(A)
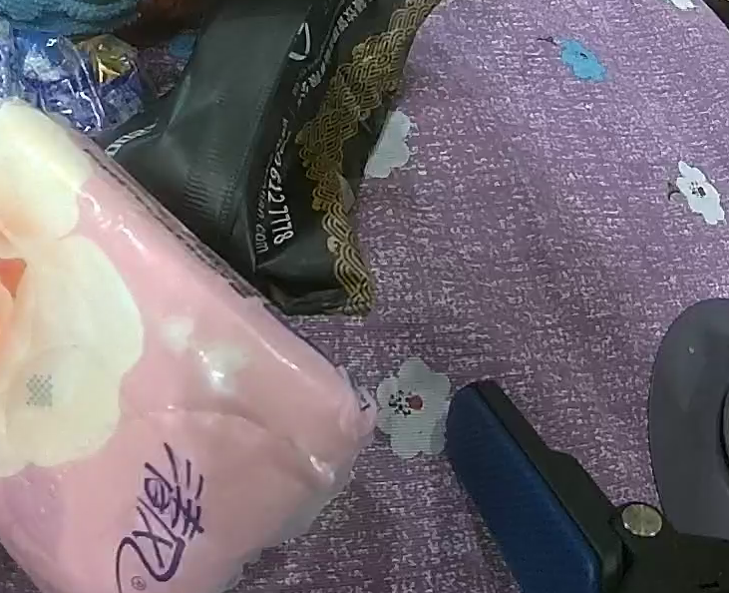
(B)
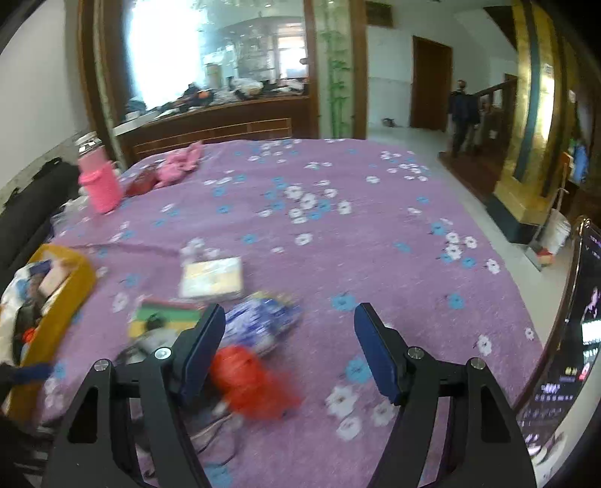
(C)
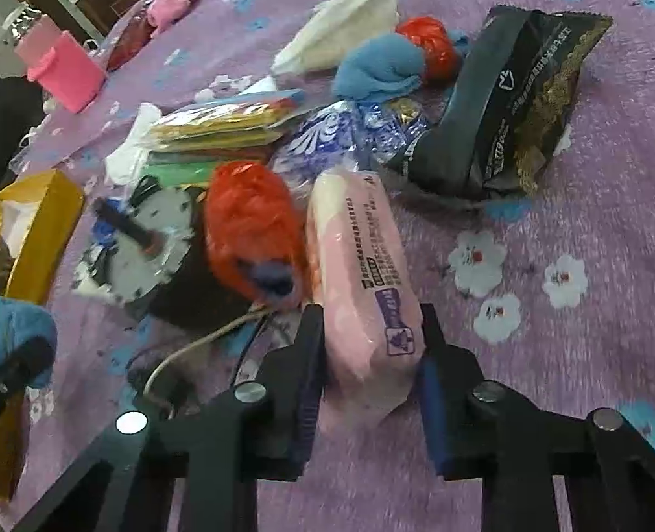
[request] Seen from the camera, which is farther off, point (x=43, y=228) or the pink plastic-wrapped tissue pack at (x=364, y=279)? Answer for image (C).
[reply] Point (x=43, y=228)
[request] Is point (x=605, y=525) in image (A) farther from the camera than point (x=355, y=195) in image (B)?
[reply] No
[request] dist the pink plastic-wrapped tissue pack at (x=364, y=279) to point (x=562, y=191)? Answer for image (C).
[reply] 3.8 inches
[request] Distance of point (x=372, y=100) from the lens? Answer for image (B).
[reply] 136.0 inches
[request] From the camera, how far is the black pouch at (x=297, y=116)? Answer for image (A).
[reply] 4.8 inches
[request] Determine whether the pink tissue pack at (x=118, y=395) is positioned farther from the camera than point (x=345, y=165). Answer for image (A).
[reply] No
